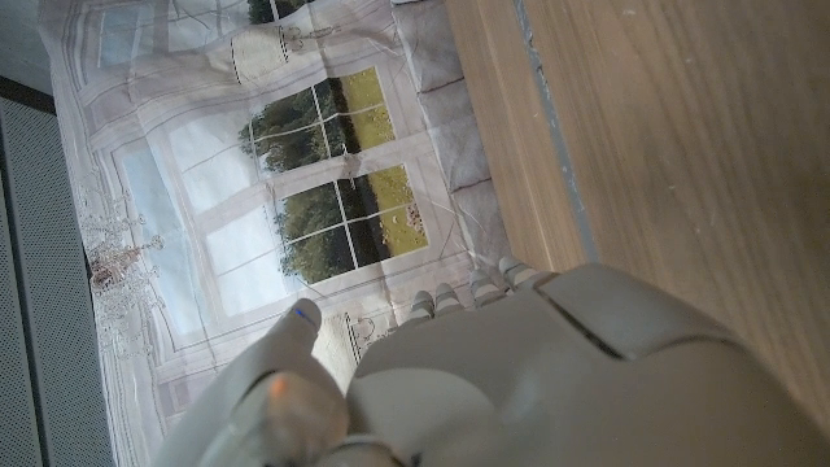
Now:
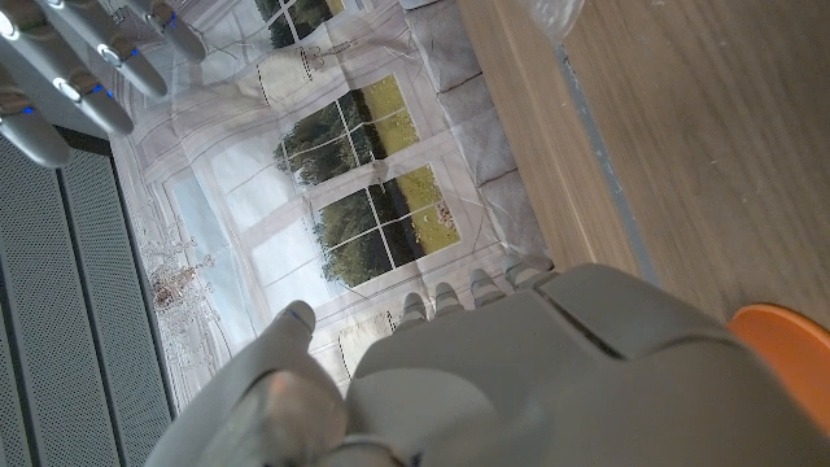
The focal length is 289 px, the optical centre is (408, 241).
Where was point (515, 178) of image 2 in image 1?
[488, 188]
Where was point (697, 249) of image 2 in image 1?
[650, 277]
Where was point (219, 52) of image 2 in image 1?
[191, 19]
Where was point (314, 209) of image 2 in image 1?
[277, 198]
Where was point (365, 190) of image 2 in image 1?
[333, 183]
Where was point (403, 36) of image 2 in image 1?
[389, 30]
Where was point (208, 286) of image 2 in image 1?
[153, 269]
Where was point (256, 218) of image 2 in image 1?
[213, 201]
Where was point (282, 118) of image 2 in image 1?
[252, 98]
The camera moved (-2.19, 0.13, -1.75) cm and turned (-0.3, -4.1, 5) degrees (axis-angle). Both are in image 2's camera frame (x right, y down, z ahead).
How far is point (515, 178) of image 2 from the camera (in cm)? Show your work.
Same point in image 1: (488, 188)
Lens distortion: small
Corrected for the turn = (488, 188) rotated by (0.3, 4.1, -5) degrees = (506, 177)
Disparity in x = 506 − 515 = -9 px, too small to triangulate
Depth by eye ≈ 51.2 cm
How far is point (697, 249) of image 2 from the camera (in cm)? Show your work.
Same point in image 1: (650, 277)
Lens distortion: small
Corrected for the turn = (650, 277) rotated by (0.3, 4.1, -5) degrees = (690, 254)
Disparity in x = 690 − 697 = -7 px, too small to triangulate
Depth by eye ≈ 18.2 cm
